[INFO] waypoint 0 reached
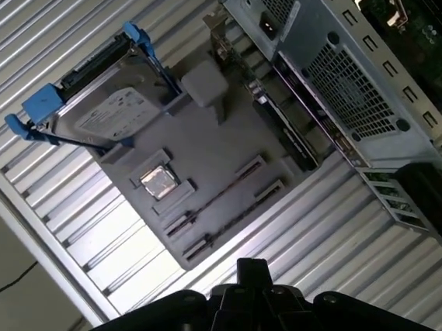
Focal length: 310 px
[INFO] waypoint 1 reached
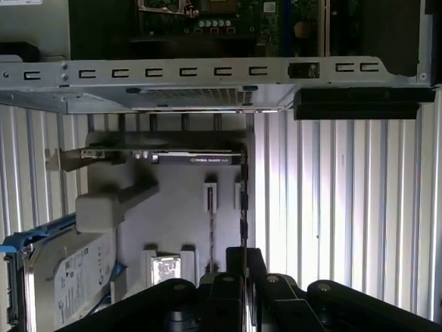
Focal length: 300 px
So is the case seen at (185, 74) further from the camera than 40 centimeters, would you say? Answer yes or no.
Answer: No
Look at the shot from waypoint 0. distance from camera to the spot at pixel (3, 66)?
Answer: 38.7 centimeters
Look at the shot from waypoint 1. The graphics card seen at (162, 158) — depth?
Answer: 28.9 centimeters
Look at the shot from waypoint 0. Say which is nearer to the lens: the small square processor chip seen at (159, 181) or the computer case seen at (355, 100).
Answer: The computer case
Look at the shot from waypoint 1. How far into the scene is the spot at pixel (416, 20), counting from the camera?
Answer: 19.4 centimeters
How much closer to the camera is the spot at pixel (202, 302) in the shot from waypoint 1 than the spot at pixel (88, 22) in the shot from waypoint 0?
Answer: 27.6 centimeters
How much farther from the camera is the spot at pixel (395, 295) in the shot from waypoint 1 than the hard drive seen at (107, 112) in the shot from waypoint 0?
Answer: 9.1 centimeters
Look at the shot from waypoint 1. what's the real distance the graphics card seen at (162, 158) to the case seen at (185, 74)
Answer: 11.7 centimeters
